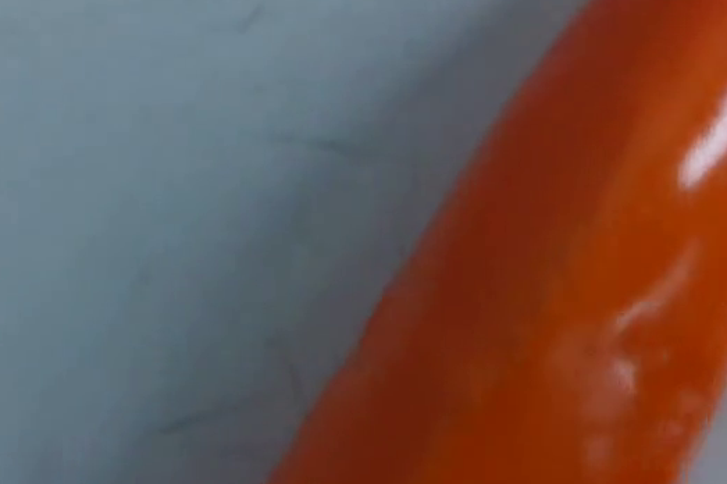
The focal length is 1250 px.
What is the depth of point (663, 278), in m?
0.09
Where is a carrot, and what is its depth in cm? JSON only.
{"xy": [513, 385], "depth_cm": 8.6}
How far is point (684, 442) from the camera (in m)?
0.09
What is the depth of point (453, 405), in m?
0.09
